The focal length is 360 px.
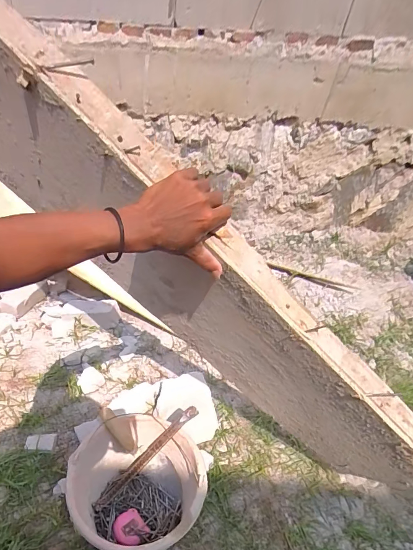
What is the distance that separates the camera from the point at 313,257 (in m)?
1.79

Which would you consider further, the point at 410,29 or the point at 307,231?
the point at 307,231

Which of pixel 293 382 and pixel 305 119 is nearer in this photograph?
pixel 293 382

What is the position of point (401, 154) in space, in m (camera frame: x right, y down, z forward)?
(0.782, -0.435, 1.892)

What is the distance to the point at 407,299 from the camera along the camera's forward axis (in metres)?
1.63

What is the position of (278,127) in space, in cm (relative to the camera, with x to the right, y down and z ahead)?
(26.4, -55.5, 180.8)

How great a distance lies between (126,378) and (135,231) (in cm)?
70.9

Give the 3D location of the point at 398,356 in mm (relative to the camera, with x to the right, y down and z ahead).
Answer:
(670, 323, 1390)

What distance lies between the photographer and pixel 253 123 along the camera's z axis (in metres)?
1.79

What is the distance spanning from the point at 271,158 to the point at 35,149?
1.43 m

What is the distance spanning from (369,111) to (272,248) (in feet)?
1.96

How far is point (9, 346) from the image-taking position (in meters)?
1.09

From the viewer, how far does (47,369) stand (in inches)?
39.94

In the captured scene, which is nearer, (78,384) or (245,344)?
(245,344)

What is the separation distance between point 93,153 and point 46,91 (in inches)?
3.08

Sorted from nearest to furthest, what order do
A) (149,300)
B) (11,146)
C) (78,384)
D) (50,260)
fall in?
1. (50,260)
2. (11,146)
3. (149,300)
4. (78,384)

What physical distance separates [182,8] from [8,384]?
1.42 metres

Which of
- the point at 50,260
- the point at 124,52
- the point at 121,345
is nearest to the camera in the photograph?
the point at 50,260

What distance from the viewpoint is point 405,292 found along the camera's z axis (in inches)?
65.66

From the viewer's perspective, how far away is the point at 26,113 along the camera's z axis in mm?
512

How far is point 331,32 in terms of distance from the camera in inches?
66.00

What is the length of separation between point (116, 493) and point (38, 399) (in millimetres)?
402

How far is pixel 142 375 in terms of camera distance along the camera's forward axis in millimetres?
1061
